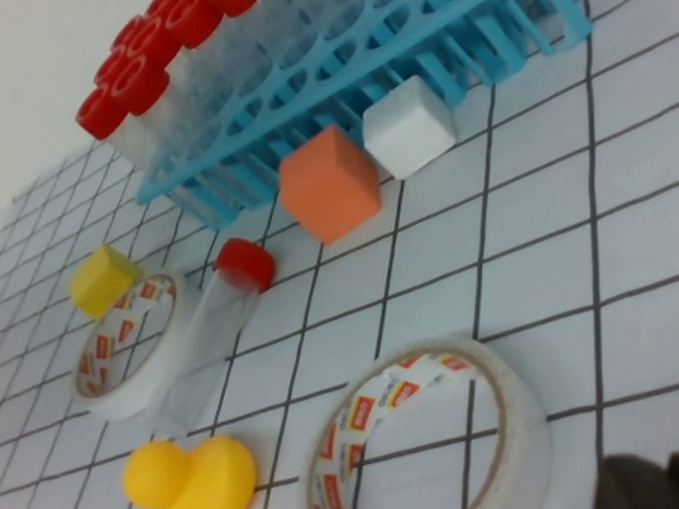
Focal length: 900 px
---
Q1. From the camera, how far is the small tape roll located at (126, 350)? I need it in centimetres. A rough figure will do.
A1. 52 centimeters

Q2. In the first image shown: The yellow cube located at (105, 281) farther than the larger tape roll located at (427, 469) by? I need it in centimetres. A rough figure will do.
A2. 20 centimeters

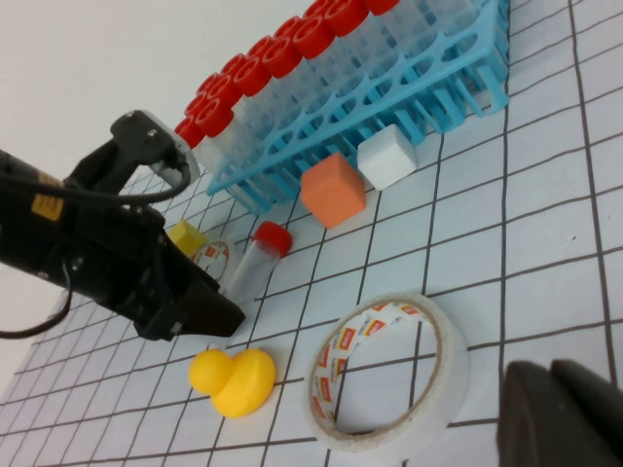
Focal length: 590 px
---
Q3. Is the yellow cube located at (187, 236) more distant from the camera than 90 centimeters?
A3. no

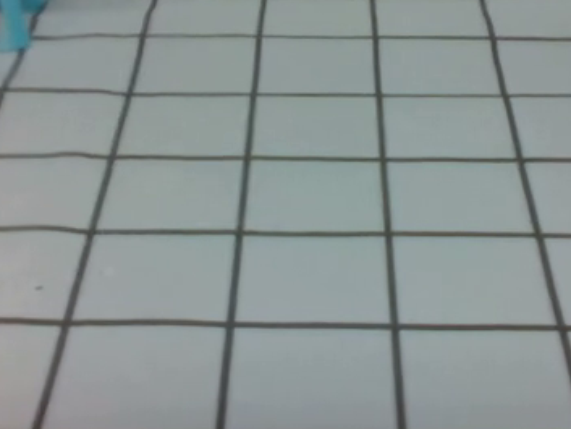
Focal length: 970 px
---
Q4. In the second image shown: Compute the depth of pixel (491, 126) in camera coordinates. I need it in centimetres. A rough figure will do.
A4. 39 centimeters

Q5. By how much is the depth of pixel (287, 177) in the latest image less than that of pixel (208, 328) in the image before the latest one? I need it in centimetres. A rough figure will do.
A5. 7 centimeters

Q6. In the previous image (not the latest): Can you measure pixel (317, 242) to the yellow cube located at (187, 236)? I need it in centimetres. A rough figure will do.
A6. 14 centimeters

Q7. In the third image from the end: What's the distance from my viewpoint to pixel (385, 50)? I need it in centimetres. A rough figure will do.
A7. 41 centimeters

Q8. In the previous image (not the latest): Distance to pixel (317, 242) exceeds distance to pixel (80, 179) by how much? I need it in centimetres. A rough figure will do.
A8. 9 centimeters

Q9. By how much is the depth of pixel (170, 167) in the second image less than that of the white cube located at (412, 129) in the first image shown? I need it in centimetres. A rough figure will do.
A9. 7 centimeters

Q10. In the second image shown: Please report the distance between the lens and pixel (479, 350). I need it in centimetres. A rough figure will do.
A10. 29 centimeters

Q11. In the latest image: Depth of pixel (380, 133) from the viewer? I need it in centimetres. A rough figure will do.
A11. 35 centimeters

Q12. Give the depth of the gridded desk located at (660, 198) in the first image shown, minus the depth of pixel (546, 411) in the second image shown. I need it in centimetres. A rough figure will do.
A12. 23 centimeters

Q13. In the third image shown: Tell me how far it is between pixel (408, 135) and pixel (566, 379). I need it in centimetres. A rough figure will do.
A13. 12 centimeters

